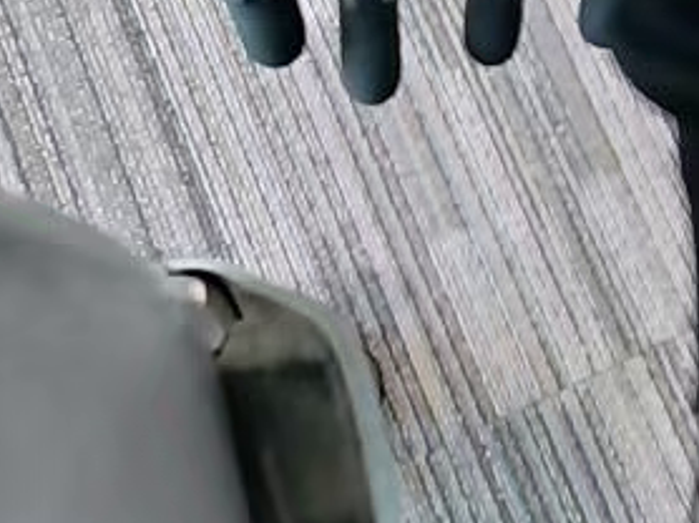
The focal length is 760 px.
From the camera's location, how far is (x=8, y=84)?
0.41m

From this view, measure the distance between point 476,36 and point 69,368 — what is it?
11.0 cm

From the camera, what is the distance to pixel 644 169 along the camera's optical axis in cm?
45.9

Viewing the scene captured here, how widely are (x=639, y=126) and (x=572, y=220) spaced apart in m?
0.08

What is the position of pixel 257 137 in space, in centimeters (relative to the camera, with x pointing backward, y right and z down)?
(-42.2, -4.8, -6.9)

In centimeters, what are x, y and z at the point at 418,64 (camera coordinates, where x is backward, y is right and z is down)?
(-44.7, 4.3, -11.8)

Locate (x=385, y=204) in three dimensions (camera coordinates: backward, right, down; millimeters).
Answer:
(-426, 22, -32)

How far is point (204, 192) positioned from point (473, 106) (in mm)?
165

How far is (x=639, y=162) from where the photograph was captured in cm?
46.0

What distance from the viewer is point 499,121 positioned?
448 mm

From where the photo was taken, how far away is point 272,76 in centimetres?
43.0

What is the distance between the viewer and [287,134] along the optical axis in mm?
425

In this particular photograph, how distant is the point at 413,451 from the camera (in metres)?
0.40

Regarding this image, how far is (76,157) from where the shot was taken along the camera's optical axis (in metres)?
0.41

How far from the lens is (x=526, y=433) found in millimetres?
415

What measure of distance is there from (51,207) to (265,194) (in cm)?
10.5

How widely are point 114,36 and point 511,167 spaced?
9.15 inches

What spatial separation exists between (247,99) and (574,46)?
0.688 ft
